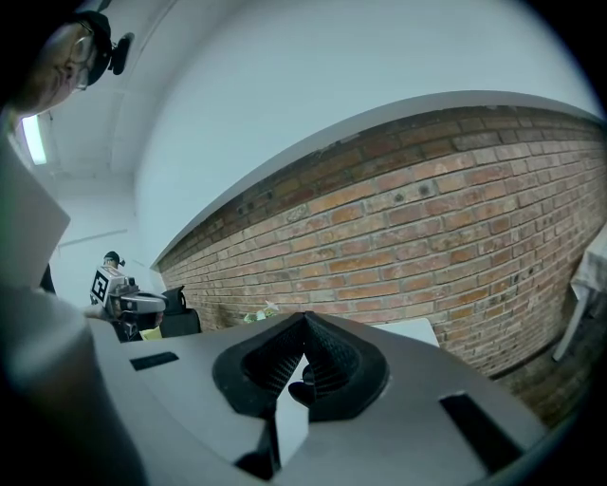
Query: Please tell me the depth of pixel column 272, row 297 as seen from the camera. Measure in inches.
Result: Estimated at 27.3 in.
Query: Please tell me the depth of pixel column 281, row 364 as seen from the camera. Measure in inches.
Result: Estimated at 2.8 in.
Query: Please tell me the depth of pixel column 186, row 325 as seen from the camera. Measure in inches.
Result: Estimated at 25.4 in.
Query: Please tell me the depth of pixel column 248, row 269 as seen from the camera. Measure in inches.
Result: Estimated at 28.6 in.
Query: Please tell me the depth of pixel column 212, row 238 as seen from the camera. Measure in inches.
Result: Estimated at 32.1 in.
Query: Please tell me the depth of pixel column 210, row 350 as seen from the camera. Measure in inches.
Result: Estimated at 1.8 in.
